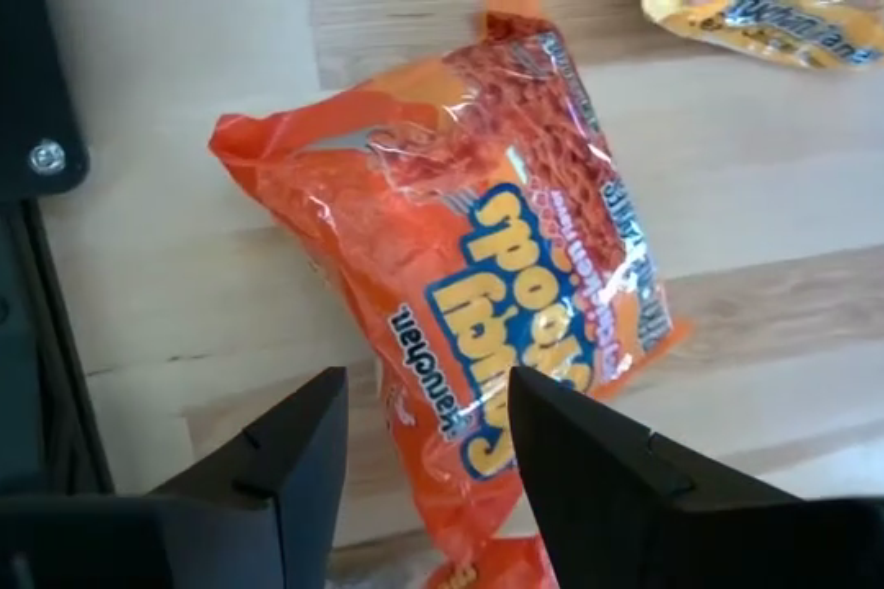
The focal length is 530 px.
End effector frame, image vertical: up or down toward the yellow Creamy Chicken packet?
up
If the gripper moves 200 mm in the direction it points, is it still short of the yellow Creamy Chicken packet, or not? Answer yes or no.
No.
How far to the side of the end effector does the yellow Creamy Chicken packet lie? (in mm) Roughly is fine. Use signs: + is left.
-150
